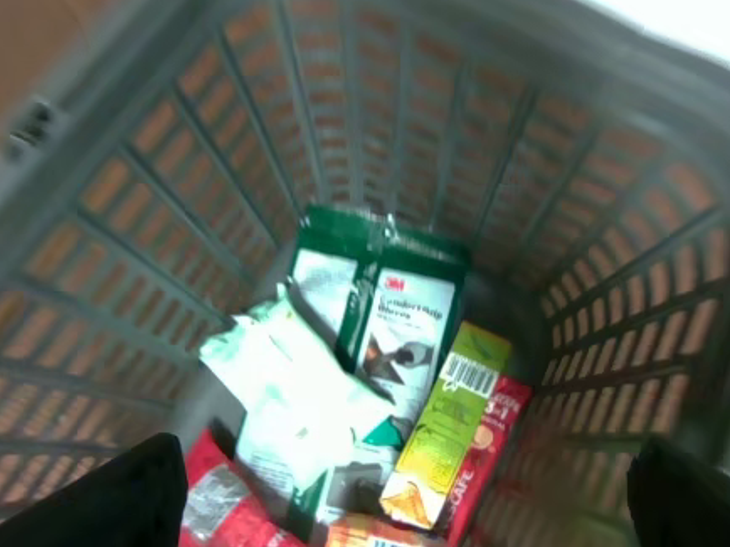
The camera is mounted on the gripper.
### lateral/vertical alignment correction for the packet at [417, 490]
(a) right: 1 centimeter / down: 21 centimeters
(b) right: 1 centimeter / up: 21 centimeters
a

